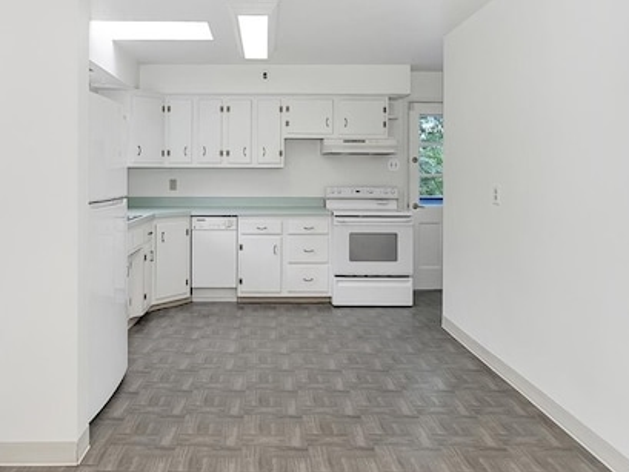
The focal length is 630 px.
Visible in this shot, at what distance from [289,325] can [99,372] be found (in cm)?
242

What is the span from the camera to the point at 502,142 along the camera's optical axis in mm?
4007

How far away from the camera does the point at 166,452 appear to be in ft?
9.44

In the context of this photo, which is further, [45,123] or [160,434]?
[160,434]

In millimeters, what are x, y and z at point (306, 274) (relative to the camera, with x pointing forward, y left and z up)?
(6285, 87, -376)

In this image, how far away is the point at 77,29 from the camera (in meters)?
2.60

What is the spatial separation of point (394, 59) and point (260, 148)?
160 centimetres

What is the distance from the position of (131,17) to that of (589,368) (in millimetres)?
3550

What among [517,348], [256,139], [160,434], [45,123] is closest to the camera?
[45,123]

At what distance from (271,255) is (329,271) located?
0.60 m

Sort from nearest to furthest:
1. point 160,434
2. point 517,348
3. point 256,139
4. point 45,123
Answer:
point 45,123 < point 160,434 < point 517,348 < point 256,139

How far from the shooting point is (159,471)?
2.70 m

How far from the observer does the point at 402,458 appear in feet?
9.53

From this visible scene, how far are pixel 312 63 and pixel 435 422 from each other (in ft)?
13.1

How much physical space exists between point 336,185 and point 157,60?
2316 millimetres

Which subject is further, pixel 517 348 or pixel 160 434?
pixel 517 348

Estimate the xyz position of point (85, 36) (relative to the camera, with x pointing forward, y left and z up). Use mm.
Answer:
(2666, 1025, 894)

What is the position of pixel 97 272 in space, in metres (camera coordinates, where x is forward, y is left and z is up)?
(3.04, 1.08, -0.18)

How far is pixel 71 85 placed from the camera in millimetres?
2614

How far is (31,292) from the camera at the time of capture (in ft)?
8.76

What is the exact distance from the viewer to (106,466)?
8.92ft

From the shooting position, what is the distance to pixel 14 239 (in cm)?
264
